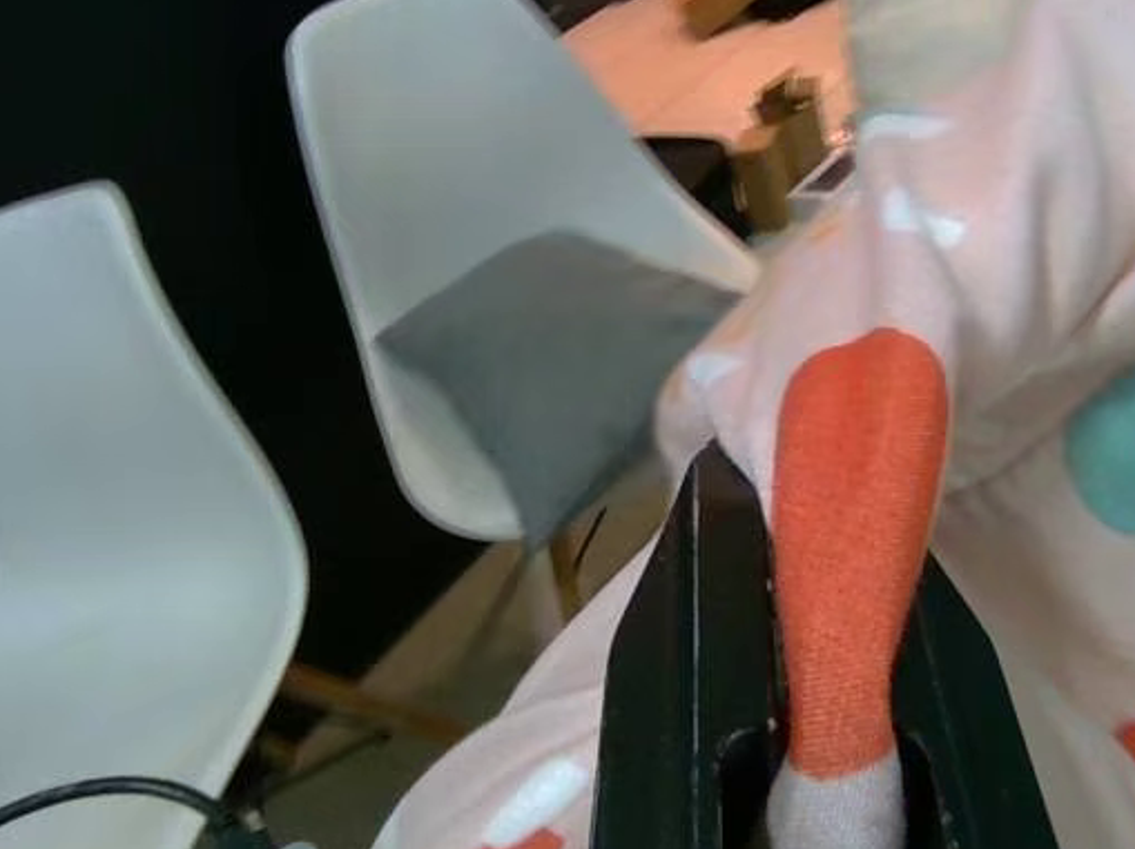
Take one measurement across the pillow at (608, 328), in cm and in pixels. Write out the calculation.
Actual size ~ 26.0 cm
Edges: (474, 429), (681, 274)
Size in pixels = sqrt((681 - 474)**2 + (429 - 274)**2) = 259 px
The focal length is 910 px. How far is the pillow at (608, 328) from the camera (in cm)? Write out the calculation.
Distance = focal length * actual size / size in pixels = 910 * 26.0 / 259 = 91.4 cm
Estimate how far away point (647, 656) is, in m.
0.071
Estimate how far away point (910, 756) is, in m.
0.065
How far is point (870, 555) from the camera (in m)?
0.071
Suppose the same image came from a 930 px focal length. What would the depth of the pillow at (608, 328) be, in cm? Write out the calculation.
Distance = focal length * actual size / size in pixels = 930 * 26.0 / 259 = 93.4 cm
